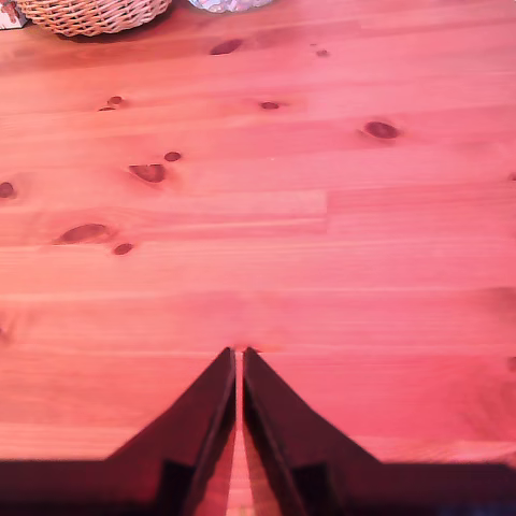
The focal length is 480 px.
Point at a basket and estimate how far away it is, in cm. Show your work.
Location: (65, 16)
Edges: (28, 18), (154, 18)
Size in pixels = 154 − 28 = 126 px
Real size ≈ 16.0 cm
Depth = focal length × real size / size in pixels = 480 × 16.0 / 126 = 61.0 cm
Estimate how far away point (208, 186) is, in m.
0.393
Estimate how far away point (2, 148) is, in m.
0.478
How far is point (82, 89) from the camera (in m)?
0.532
